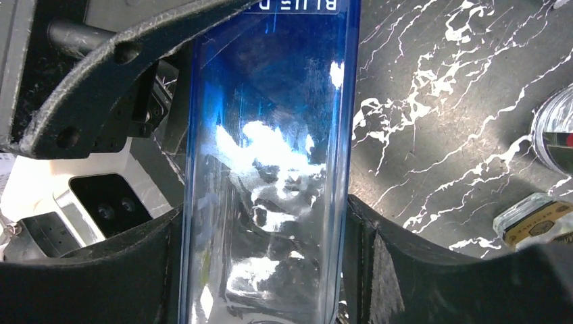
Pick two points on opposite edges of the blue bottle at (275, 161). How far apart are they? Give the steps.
Real span ≈ 6.3 cm
Edge pixels: (187, 157), (348, 166)
Span in pixels = sqrt((348 - 187)^2 + (166 - 157)^2) = 161 px
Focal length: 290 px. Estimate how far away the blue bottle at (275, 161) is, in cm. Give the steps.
Distance = focal length * real span / span in pixels = 290 * 6.3 / 161 = 11.3 cm
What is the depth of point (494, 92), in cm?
29.6
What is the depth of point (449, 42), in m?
0.306
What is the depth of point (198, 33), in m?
0.098
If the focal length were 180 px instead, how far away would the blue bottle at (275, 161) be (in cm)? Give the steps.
Distance = focal length * real span / span in pixels = 180 * 6.3 / 161 = 7.0 cm
